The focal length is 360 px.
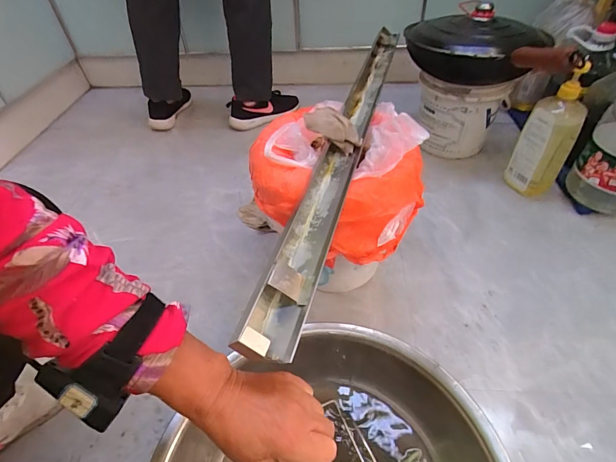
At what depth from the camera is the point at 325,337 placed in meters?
0.496

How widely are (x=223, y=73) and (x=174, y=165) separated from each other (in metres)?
0.455

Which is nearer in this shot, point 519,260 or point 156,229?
point 519,260

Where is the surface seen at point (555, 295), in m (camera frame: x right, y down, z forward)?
(0.447, 0.116, 0.641)

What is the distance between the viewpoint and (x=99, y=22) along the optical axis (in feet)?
3.895

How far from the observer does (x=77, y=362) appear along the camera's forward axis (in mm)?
259

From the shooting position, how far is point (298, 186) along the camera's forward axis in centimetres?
46.6

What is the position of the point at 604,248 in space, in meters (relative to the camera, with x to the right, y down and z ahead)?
(0.592, 0.035, 0.711)

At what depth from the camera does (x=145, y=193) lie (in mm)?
918

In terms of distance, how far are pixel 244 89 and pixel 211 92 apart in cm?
27.3

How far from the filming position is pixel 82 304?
0.814 feet

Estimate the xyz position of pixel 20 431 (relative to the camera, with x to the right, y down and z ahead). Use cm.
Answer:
(-40.4, 28.1, 50.0)

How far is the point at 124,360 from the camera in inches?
10.56

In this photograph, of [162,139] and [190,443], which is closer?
[190,443]

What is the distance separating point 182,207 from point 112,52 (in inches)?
30.62

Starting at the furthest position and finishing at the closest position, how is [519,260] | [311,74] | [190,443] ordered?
1. [311,74]
2. [519,260]
3. [190,443]

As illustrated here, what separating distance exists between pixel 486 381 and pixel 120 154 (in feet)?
3.494

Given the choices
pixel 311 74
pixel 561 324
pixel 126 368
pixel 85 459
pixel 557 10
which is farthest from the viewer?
pixel 311 74

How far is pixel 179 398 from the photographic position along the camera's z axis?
0.938 feet

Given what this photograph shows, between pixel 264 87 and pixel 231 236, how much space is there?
0.555 meters

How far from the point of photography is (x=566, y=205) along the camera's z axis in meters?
0.794

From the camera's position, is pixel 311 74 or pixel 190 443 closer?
pixel 190 443

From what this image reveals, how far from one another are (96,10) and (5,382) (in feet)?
3.897
